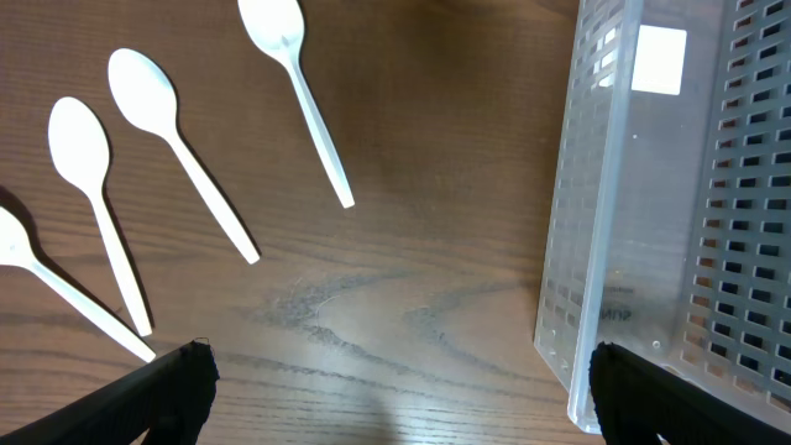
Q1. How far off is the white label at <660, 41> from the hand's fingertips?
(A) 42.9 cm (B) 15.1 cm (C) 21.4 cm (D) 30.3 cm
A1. D

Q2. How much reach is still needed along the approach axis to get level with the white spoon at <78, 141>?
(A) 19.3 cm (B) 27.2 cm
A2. A

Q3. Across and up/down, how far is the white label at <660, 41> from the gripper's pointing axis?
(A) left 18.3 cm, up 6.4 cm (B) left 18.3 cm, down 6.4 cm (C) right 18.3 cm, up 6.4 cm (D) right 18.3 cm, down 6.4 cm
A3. C

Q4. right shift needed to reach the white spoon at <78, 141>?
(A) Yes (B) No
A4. B

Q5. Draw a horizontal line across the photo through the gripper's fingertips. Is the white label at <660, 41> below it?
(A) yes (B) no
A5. B

